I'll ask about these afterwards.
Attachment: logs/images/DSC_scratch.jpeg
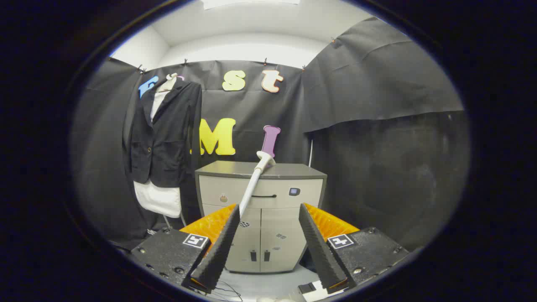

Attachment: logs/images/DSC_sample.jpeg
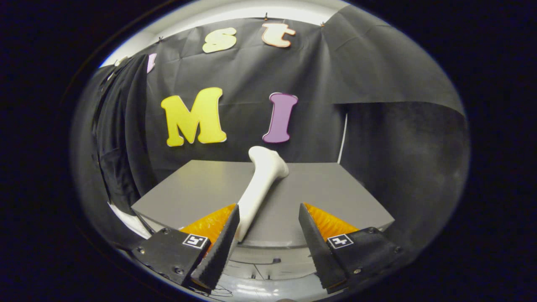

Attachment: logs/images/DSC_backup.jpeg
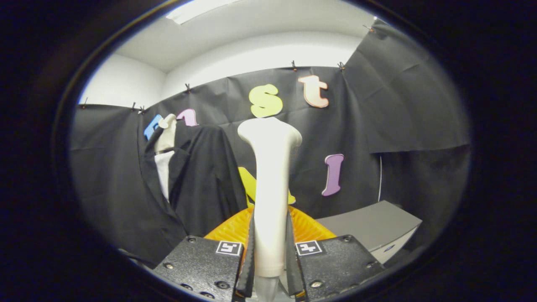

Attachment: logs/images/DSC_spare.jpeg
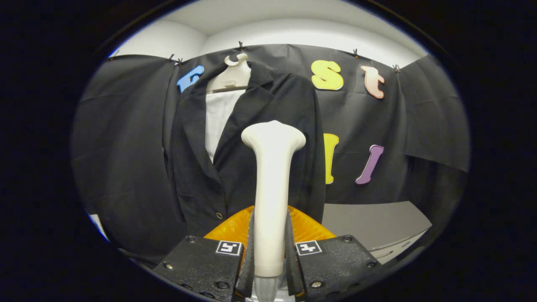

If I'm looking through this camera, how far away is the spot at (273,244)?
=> 8.9 cm
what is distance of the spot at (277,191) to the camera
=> 12.1 cm
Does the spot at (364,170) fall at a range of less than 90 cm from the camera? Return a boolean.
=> true
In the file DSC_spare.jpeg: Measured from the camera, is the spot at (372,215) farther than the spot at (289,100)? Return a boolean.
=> true
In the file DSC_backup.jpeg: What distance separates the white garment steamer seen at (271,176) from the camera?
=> 12.9 cm
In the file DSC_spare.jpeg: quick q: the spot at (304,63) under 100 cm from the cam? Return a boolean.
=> true
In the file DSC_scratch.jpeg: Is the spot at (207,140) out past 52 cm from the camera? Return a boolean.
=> true
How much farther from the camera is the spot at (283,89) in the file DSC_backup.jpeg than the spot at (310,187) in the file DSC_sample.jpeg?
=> 49.1 cm
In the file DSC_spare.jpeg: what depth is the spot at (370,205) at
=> 42.7 cm
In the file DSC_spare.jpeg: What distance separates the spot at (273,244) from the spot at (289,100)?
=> 28.5 cm
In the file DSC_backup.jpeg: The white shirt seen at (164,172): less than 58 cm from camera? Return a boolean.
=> true
